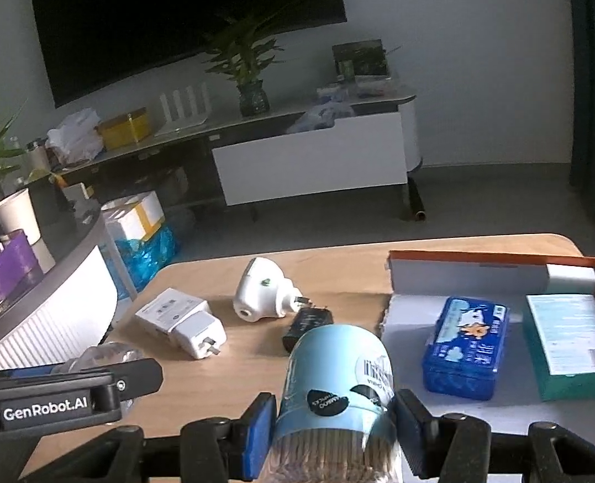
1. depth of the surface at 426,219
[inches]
About 51.3 in
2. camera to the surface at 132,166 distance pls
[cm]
About 146.5 cm
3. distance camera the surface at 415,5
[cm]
About 126.0 cm
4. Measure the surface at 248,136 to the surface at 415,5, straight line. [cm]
About 75.9 cm
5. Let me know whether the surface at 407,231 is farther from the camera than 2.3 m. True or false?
False
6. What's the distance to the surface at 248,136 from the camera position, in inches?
About 50.7 in
